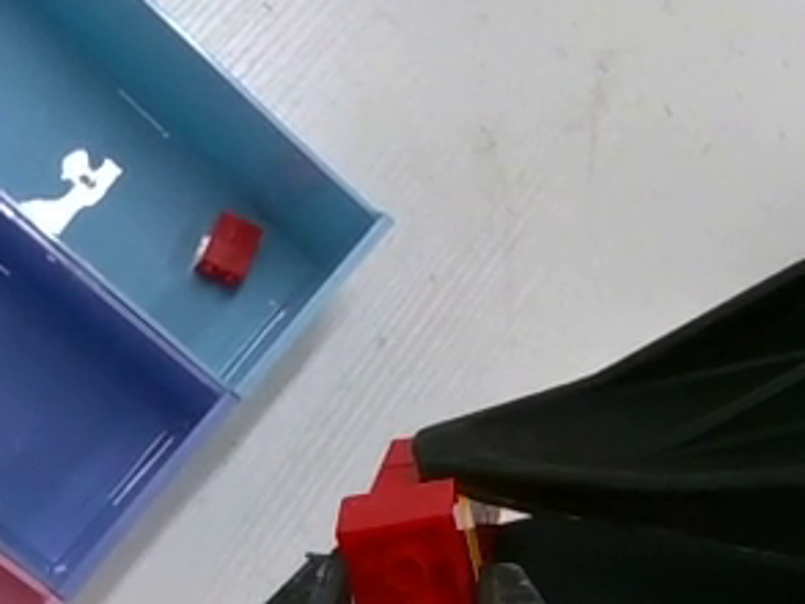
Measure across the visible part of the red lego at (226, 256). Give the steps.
Actual size ≈ 2.3 cm
Opposite edges: (217, 278), (243, 218)
Apparent size = √((243 − 217)² + (278 − 218)²) = 65 px
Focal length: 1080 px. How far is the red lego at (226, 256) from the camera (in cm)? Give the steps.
Distance = focal length × actual size / apparent size = 1080 × 2.3 / 65 = 38.2 cm
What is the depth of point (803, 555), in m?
0.13
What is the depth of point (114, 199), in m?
0.37
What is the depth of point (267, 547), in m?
0.39
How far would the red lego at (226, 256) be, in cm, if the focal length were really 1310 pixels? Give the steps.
Distance = focal length × actual size / apparent size = 1310 × 2.3 / 65 = 46.4 cm
